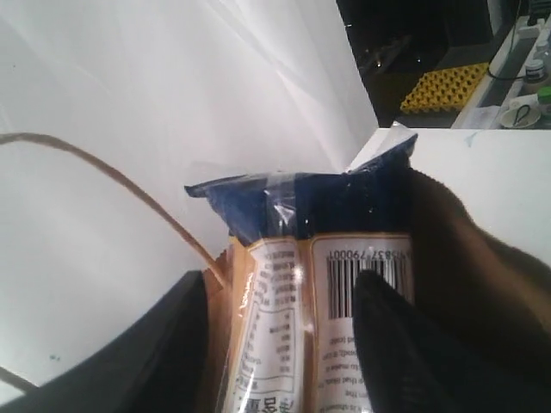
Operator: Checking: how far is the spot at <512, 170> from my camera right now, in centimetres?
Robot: 52.4 centimetres
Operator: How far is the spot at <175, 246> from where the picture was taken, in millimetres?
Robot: 530 millimetres
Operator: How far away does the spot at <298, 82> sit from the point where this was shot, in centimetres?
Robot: 64.1 centimetres
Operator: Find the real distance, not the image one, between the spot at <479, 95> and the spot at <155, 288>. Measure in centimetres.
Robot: 180.9 centimetres
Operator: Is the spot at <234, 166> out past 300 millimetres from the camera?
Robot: yes
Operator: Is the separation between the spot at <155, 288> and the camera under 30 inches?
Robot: yes
